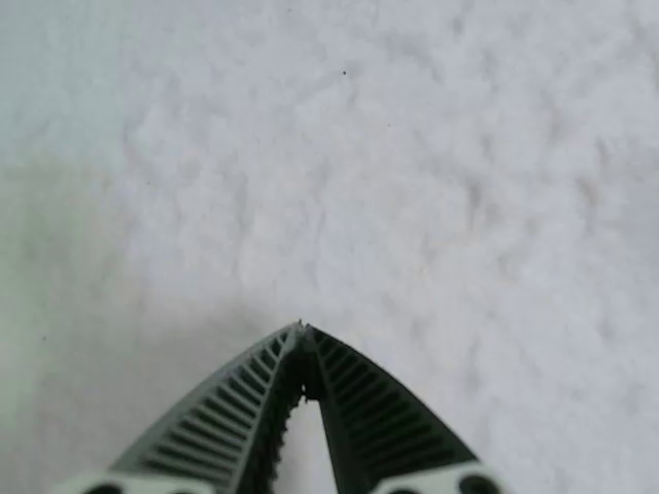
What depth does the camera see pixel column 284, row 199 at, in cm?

16.0 cm

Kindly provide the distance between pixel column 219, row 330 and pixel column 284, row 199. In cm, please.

4.9 cm

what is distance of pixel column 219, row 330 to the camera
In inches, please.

5.9 in

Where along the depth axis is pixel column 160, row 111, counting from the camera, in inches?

6.8 in

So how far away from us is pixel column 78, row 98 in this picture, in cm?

17.9 cm

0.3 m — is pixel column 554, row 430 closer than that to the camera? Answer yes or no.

Yes

